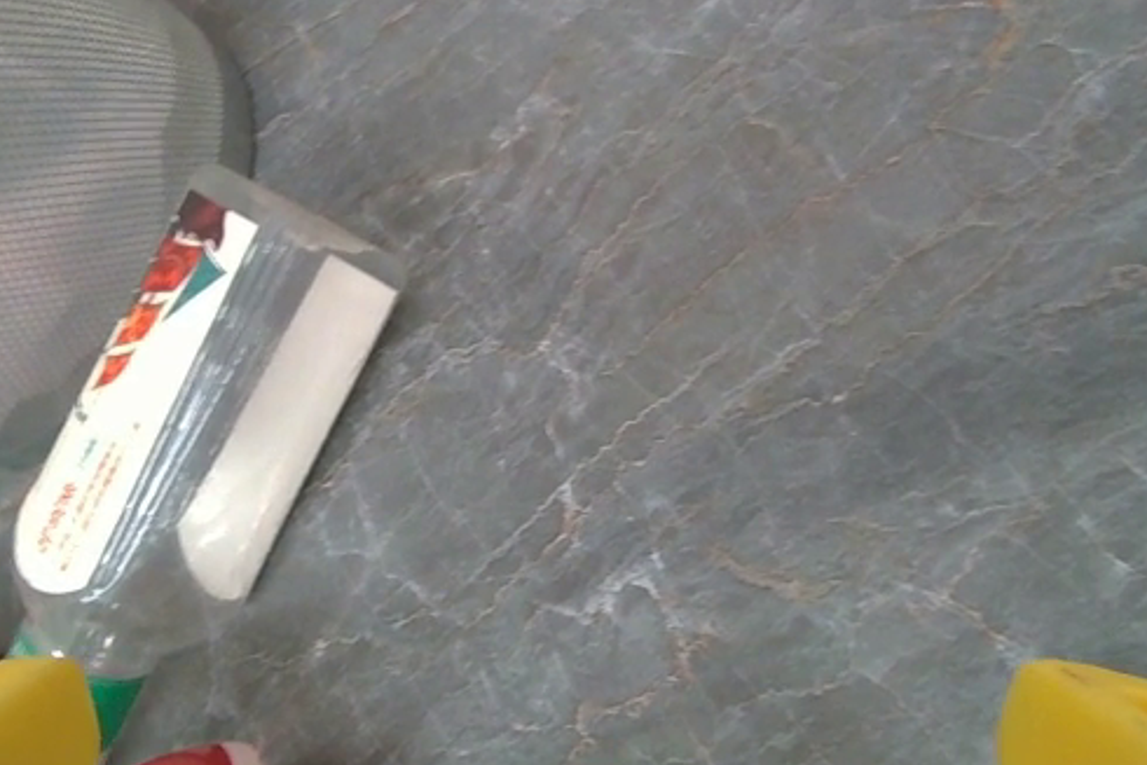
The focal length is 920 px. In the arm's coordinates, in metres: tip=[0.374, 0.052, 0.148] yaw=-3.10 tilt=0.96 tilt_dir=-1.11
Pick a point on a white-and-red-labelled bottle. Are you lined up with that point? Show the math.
White-and-red-labelled bottle: at (218, 412)
Spot straight below the gripper: (852, 718)
Gap right in the picture ≈ -0.152 m
Gap up in the picture ≈ 0.080 m
Picture right, in the arm's axes = (cos(yaw), sin(yaw)) = (cos(-3.10), sin(-3.10)) = (-0.999, -0.042)
Picture up, in the arm's axes = (-sin(yaw), cos(yaw)) = (0.042, -0.999)
Move = gap right · picture right + gap up · picture up = -0.152 · (-0.999, -0.042) + 0.080 · (0.042, -0.999) = (0.155, -0.074) m
Goal = tip + move = (0.374, 0.052) + (0.155, -0.074) = (0.529, -0.022) m
Distance to move = √(0.155² + (-0.074)²) = 0.172 m
Lined up (within 0.02 m)? 0.172 ≥ 0.02, so no
